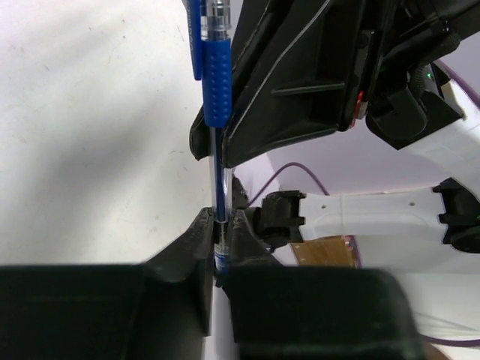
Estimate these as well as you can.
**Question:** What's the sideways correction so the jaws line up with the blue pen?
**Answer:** 0.003 metres left

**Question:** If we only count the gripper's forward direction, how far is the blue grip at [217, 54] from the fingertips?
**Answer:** 0.012 metres

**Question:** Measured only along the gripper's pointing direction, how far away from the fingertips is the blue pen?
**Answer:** 0.016 metres

